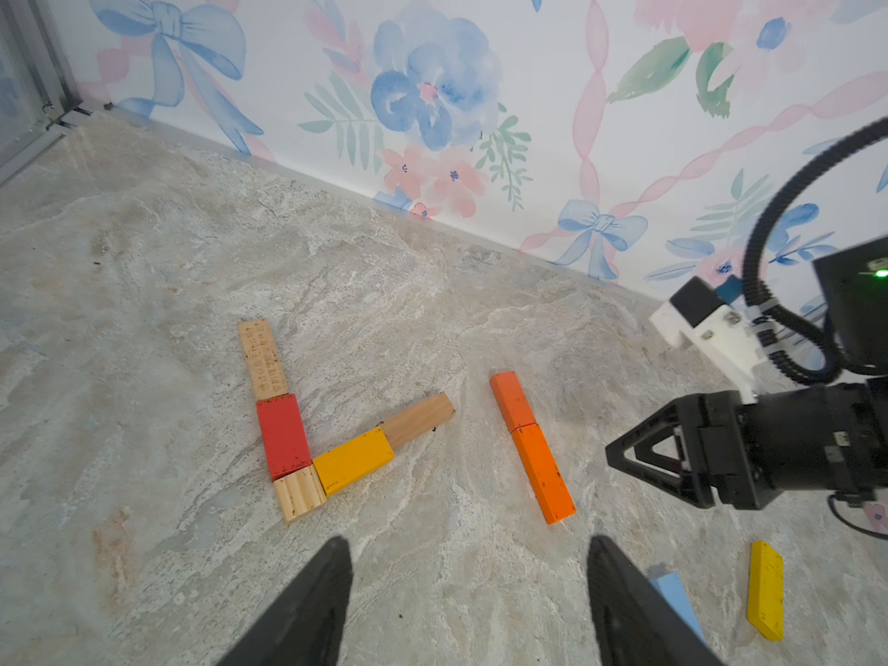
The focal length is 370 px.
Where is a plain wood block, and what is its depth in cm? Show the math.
Pixel: (418, 419)
Edges: (386, 436), (450, 402)
Apparent size = sqrt((450 - 386)**2 + (436 - 402)**2) = 72 px
True size ~ 7.0 cm
Distance = focal length * true size / apparent size = 370 * 7.0 / 72 = 36.0 cm
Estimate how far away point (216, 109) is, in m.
0.448
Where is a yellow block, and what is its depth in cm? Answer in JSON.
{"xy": [355, 459], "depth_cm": 30.7}
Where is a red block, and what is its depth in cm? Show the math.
Pixel: (288, 456)
Edges: (274, 398), (292, 472)
Apparent size = sqrt((292 - 274)**2 + (472 - 398)**2) = 76 px
True size ~ 5.9 cm
Distance = focal length * true size / apparent size = 370 * 5.9 / 76 = 28.7 cm
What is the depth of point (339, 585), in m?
0.086
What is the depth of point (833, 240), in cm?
60.8
